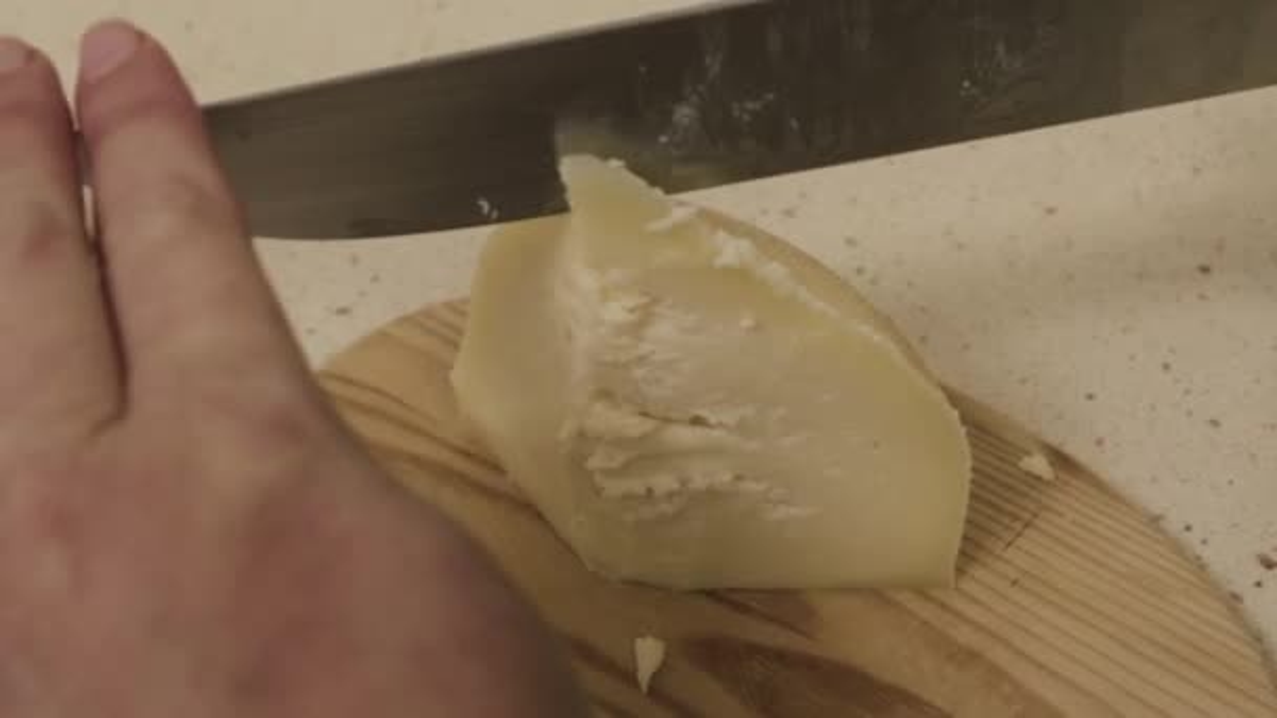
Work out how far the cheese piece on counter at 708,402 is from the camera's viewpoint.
385 millimeters.

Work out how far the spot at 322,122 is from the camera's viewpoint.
375 millimeters.

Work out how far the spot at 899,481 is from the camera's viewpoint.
393 millimeters.

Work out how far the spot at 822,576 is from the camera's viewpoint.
399 millimeters.

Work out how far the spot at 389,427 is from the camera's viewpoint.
425 millimeters.

